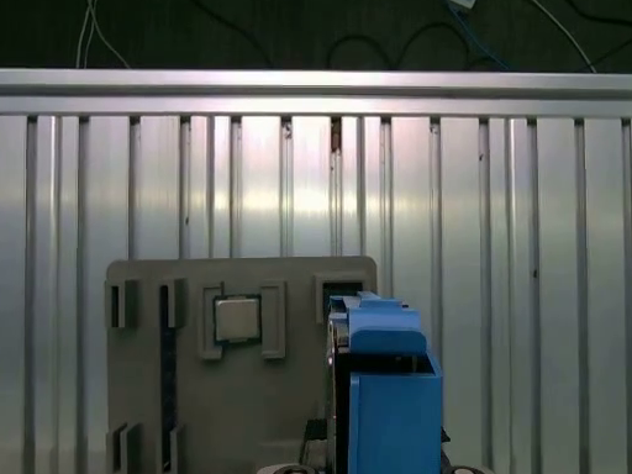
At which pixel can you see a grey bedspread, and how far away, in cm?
grey bedspread not found

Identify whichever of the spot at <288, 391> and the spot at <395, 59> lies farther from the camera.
spot at <395, 59>

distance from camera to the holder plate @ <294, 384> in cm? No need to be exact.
37

